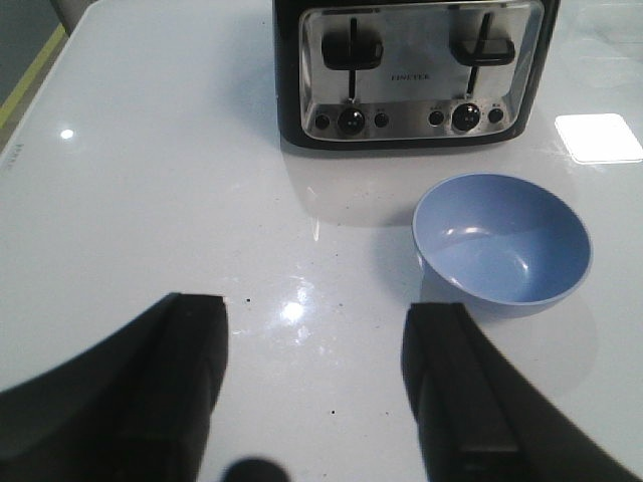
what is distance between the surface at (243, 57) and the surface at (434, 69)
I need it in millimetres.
310 millimetres
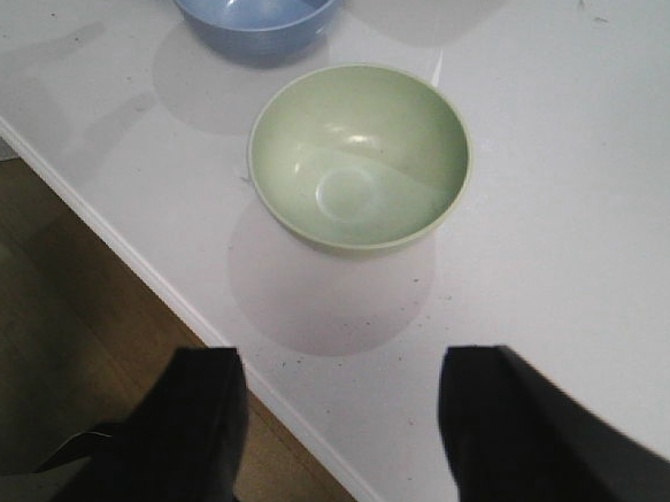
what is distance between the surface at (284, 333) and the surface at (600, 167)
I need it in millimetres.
253 millimetres
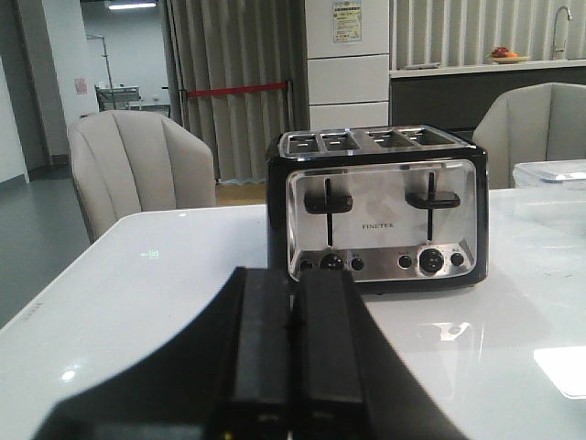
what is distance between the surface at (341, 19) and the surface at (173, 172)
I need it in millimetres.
2055 millimetres
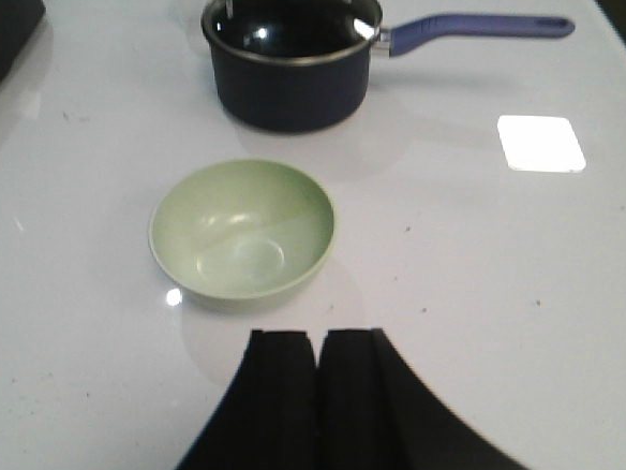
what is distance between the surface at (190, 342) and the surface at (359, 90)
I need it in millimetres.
303 millimetres
